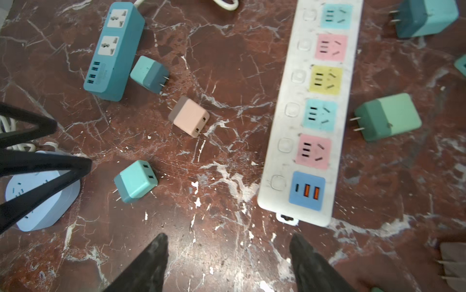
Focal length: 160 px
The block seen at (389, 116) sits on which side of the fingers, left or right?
right

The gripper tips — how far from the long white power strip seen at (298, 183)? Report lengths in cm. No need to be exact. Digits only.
12

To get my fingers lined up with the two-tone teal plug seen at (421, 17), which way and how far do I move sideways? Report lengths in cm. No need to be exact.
right 23

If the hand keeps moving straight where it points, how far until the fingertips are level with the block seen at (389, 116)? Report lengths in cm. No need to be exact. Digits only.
11

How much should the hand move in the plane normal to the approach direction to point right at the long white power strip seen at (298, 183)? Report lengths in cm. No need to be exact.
right 8, down 3

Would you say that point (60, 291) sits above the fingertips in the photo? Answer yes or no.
No

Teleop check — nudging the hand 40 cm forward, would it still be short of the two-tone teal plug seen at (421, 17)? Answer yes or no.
No

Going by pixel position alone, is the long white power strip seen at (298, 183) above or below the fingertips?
Above

